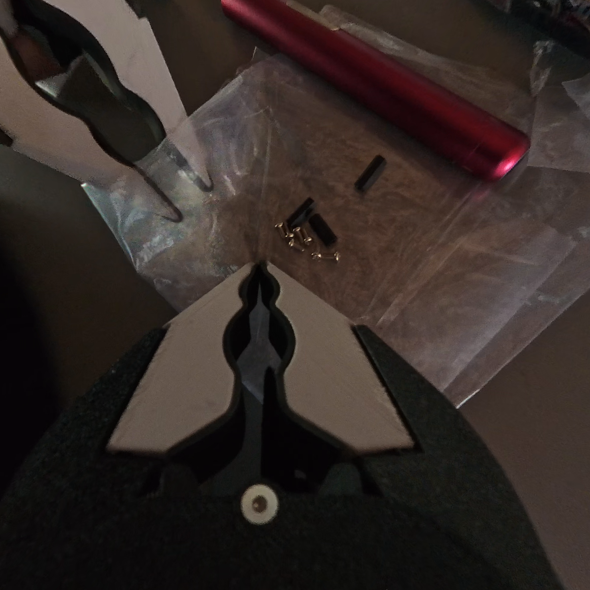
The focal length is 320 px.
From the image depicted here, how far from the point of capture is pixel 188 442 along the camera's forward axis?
0.06 m

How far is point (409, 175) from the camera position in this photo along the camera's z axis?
0.15 metres

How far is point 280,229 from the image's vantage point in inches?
6.03

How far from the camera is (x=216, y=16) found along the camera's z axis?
180 mm

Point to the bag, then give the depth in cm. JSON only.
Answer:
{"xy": [398, 289], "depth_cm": 14.4}

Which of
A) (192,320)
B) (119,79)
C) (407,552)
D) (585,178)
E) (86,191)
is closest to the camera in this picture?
(407,552)

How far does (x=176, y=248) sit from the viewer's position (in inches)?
6.17

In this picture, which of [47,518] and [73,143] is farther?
[73,143]

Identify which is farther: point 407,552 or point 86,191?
point 86,191

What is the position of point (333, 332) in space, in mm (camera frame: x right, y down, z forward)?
(10, 11, 95)

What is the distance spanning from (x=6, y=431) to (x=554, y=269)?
25.6 cm

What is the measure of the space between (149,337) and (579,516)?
0.528 ft

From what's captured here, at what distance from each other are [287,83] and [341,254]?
0.10 m

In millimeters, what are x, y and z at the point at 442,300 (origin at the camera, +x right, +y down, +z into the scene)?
(60, 2, 142)

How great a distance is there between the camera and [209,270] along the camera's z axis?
0.508ft

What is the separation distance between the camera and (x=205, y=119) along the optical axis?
0.539 feet

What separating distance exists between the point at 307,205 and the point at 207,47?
0.12 metres

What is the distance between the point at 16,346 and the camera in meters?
0.16
